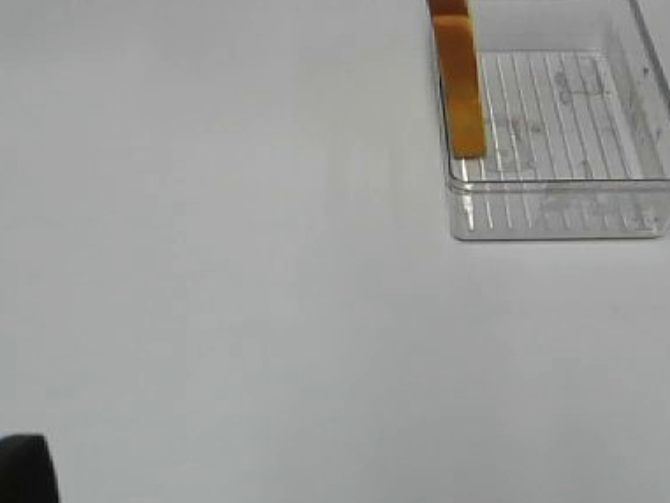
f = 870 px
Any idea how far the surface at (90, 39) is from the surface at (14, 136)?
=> 10.1 centimetres
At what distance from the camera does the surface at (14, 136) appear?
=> 54.3 centimetres
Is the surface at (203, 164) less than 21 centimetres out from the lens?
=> No
